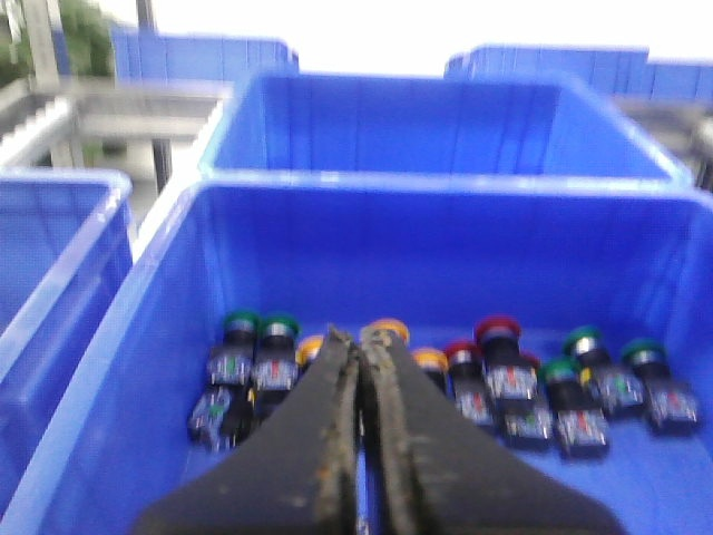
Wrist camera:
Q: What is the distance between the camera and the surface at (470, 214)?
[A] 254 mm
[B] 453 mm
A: B
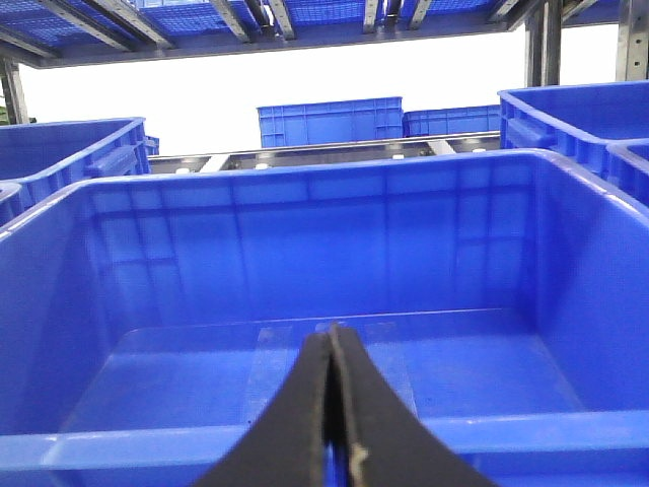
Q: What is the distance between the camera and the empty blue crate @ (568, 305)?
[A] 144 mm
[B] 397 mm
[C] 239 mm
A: B
